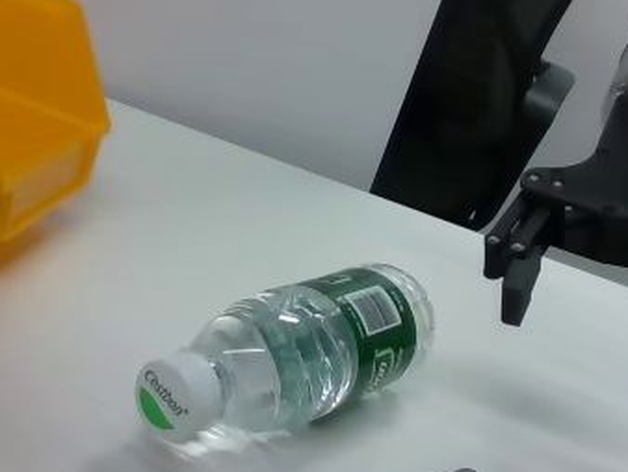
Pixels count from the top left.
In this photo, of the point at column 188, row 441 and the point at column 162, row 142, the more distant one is the point at column 162, row 142.
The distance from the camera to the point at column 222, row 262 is 64.7 cm.
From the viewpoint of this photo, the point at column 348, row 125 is 90.5 cm away.
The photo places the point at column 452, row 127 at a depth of 234.4 cm.
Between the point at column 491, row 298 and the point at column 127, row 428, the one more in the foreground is the point at column 127, row 428.
